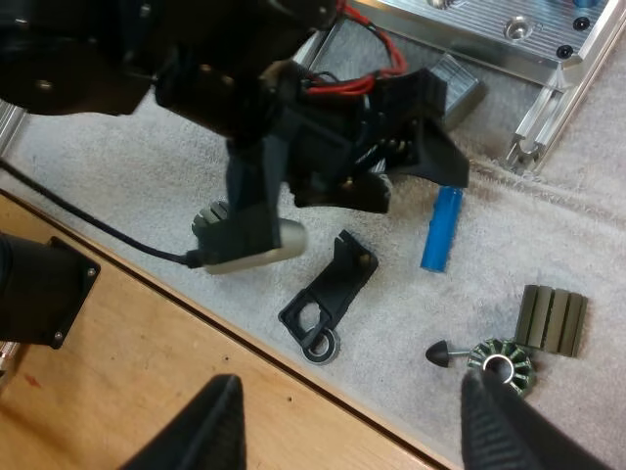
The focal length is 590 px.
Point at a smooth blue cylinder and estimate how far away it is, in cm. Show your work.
Position in the image: (448, 203)
Edges: (429, 225), (454, 231)
Apparent span = sqrt((454 - 429)^2 + (231 - 225)^2) = 26 px
True span: about 1.9 cm
Depth = focal length * true span / apparent span = 590 * 1.9 / 26 = 43.1 cm
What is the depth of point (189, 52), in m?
0.283
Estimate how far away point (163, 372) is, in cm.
53.8
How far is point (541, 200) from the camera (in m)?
0.439
